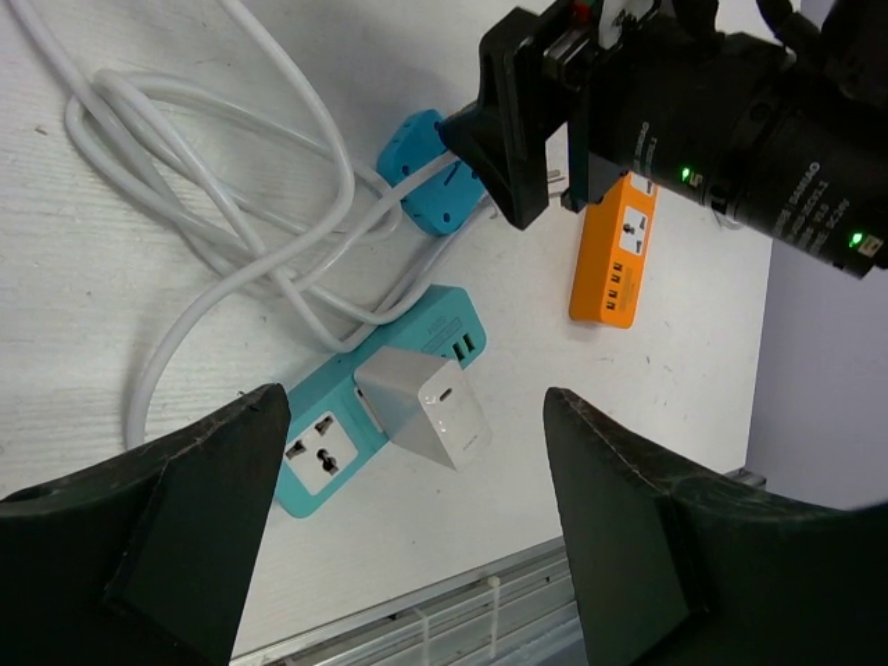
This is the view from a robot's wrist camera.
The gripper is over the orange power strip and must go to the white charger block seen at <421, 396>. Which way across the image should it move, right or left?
left

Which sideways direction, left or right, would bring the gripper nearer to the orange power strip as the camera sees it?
right

